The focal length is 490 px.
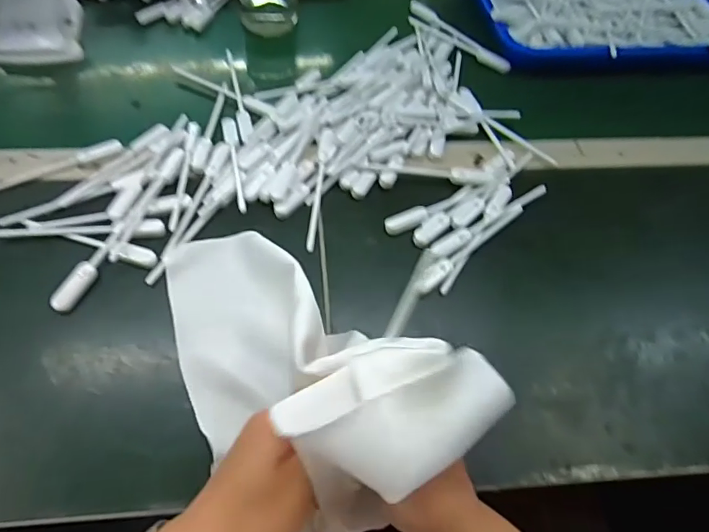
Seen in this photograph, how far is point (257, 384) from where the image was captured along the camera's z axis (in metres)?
0.382

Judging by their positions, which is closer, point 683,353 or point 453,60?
point 683,353

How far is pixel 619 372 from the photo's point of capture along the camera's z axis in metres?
0.429

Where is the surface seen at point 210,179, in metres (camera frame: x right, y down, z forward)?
(-0.146, -0.088, 0.475)

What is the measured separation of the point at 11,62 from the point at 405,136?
0.473m

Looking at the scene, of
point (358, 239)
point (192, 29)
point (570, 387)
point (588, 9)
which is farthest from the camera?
point (588, 9)

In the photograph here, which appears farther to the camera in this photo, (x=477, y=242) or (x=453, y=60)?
(x=453, y=60)

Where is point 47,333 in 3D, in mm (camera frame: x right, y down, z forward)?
(-254, 55, 392)

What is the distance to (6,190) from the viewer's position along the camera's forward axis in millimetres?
451

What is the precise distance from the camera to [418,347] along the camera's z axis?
0.959ft

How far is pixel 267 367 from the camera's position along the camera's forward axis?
389mm

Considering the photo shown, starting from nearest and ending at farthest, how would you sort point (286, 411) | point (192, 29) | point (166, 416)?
point (286, 411)
point (166, 416)
point (192, 29)

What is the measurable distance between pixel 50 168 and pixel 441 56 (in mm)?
477

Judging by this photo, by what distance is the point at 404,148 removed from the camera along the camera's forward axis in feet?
1.667

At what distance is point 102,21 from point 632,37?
0.738 metres

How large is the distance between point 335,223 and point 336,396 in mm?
232

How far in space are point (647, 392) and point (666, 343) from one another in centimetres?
5.2

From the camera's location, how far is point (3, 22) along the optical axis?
20.57 inches

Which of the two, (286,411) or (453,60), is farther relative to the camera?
(453,60)

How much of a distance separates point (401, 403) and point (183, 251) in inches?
10.07

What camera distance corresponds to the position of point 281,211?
0.464 metres

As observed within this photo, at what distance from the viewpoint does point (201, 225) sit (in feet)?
1.466

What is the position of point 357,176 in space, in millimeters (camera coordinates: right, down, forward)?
(1, -92, 490)
